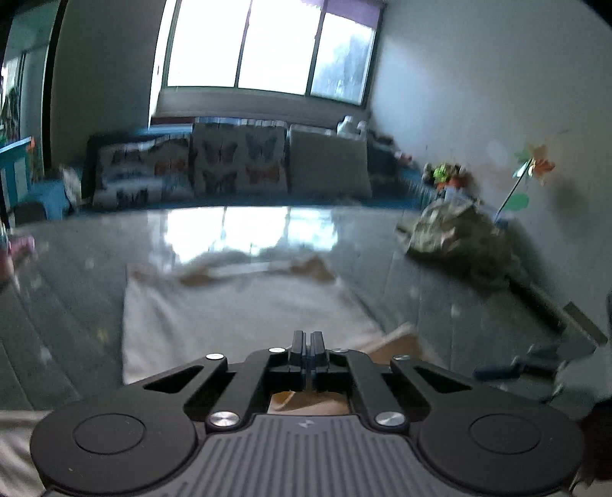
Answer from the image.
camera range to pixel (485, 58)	1.295 metres
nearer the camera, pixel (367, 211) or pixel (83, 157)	pixel (367, 211)
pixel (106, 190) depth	1.230 metres
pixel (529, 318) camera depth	0.399 metres
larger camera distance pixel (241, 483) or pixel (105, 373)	pixel (105, 373)
